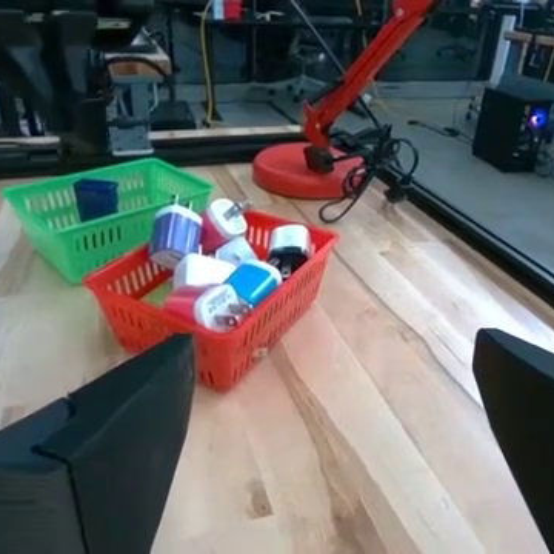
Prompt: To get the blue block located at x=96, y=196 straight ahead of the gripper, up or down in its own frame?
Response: down

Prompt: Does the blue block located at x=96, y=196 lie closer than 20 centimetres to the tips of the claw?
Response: no

